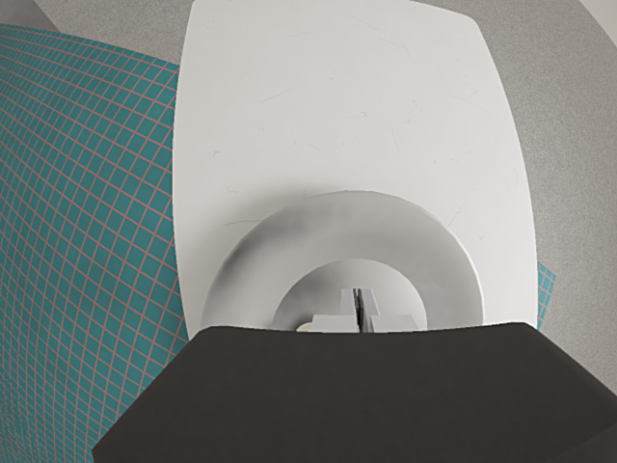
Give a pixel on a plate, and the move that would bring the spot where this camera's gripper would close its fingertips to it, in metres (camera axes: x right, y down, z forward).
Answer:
(346, 254), offset (0.004, -0.020, 0.067)

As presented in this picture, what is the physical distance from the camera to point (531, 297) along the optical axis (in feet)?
0.777

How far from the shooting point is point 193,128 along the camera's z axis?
21.0 cm

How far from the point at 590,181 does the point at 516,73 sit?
0.841 metres

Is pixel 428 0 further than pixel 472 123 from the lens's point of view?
Yes

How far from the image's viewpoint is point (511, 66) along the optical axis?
103.3 cm

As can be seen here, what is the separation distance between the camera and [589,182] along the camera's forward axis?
3.488 feet

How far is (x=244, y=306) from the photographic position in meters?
0.194

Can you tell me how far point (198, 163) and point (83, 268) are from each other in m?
0.145

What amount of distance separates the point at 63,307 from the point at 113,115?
18.7 cm

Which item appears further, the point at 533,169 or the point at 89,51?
the point at 533,169

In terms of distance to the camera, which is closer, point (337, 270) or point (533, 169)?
point (337, 270)

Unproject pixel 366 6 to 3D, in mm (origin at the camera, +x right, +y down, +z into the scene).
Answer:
(60, -254, 237)

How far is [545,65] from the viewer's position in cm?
108.5

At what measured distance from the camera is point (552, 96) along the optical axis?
41.95 inches

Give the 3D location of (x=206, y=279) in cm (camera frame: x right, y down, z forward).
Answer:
(-7.9, 3.7, 20.5)

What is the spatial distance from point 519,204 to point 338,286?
0.721 feet

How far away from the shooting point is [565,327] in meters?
0.978
